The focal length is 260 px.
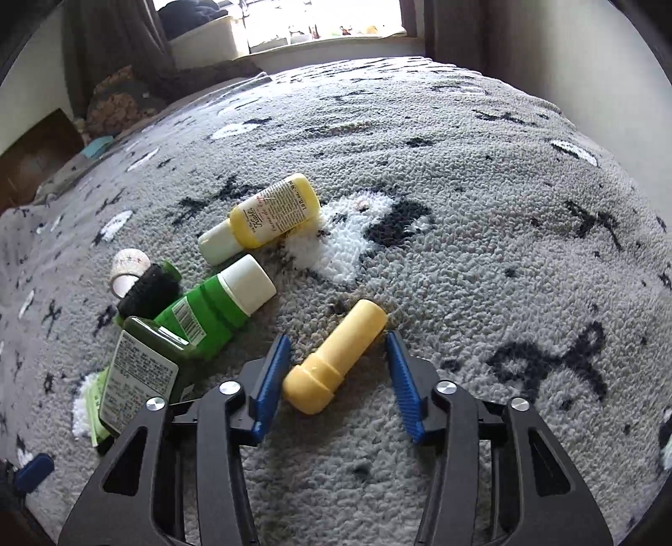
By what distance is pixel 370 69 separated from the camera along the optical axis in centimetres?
58.3

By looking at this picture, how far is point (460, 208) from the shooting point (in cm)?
15.6

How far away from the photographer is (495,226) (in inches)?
5.63

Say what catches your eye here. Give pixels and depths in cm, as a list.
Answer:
- dark green bottle (138,374): 8.3 cm
- yellow bottle (272,216): 14.8 cm
- small yellow tube (333,358): 10.0 cm
- green tube (214,306): 11.9 cm

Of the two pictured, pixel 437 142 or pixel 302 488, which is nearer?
pixel 302 488

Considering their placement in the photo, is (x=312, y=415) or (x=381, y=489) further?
(x=312, y=415)

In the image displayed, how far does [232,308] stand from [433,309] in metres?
0.097

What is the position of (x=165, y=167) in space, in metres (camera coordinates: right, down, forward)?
(-0.253, -0.162, 0.301)

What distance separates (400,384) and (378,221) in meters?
0.103

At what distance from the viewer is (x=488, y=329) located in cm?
10.5

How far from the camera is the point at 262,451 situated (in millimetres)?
89

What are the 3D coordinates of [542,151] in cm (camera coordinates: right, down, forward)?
(23.3, -14.0, 19.5)

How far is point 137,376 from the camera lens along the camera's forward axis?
0.270ft

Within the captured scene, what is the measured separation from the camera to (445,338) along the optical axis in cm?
10.7

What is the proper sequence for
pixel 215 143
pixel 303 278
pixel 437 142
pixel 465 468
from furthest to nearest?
pixel 215 143, pixel 437 142, pixel 303 278, pixel 465 468

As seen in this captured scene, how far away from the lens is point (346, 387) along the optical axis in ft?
0.336

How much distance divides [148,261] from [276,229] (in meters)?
0.106

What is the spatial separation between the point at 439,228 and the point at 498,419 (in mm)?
116
